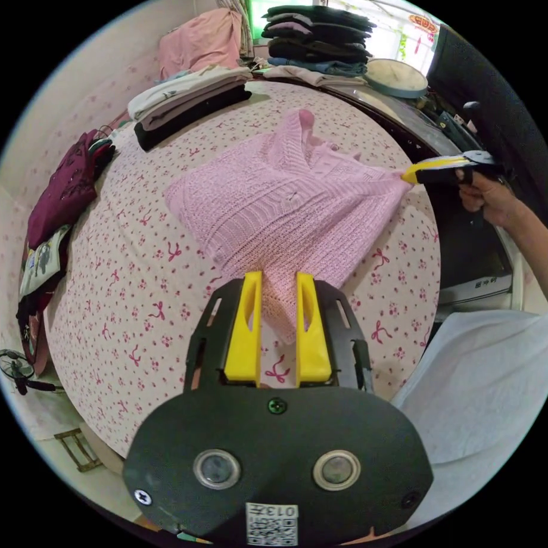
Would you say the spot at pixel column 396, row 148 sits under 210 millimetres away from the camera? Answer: No
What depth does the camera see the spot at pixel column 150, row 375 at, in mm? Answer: The camera is 191 millimetres from the spot at pixel column 150, row 375.
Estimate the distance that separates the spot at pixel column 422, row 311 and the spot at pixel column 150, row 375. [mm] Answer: Approximately 444 millimetres.
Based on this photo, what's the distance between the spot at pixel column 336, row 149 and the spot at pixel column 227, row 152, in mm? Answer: About 225 millimetres.
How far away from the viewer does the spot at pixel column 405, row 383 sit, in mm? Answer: About 174 millimetres from the camera.
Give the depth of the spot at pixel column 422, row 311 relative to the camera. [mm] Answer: Approximately 200 millimetres.
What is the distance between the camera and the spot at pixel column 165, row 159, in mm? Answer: Looks like 314 millimetres.
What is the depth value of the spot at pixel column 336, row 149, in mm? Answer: Approximately 285 millimetres.
